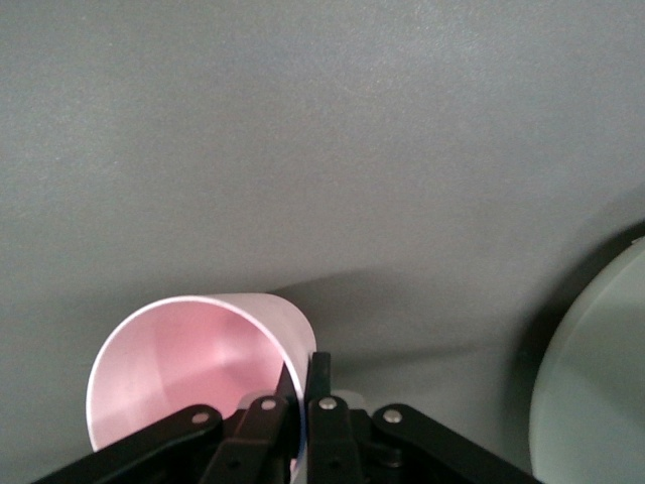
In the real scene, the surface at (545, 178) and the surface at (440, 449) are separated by 17.2 cm, point to point.
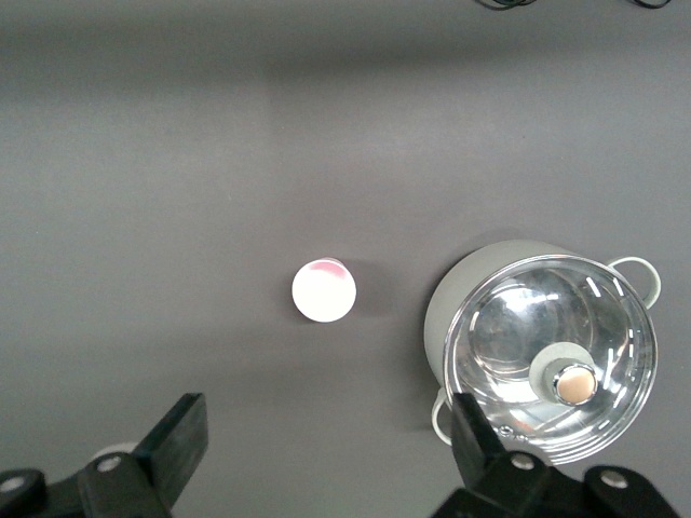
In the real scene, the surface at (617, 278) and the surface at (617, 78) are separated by 27.8 cm, point to point.
